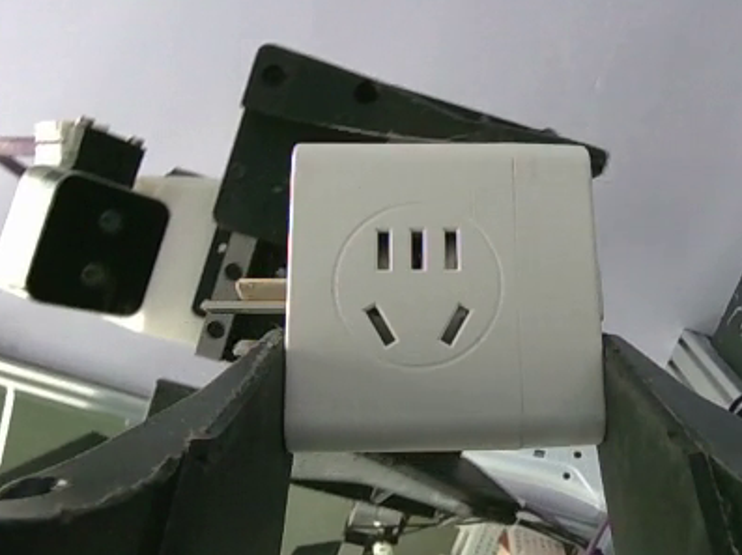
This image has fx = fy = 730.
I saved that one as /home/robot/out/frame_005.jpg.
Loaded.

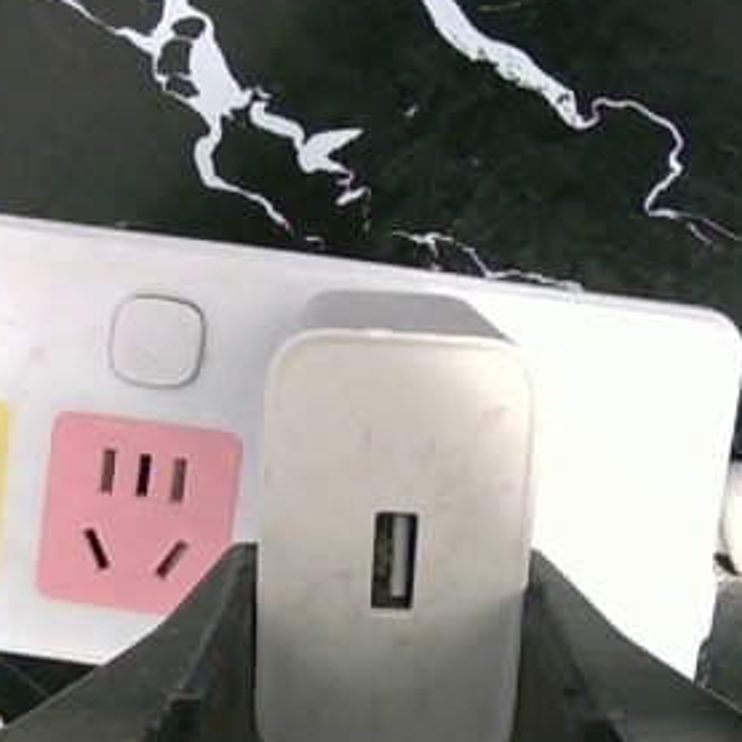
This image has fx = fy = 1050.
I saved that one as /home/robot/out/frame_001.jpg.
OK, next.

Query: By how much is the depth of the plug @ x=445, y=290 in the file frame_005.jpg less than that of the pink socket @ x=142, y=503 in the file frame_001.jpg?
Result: 4.9 cm
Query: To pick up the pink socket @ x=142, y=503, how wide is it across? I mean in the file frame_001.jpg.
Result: roughly 3.3 cm
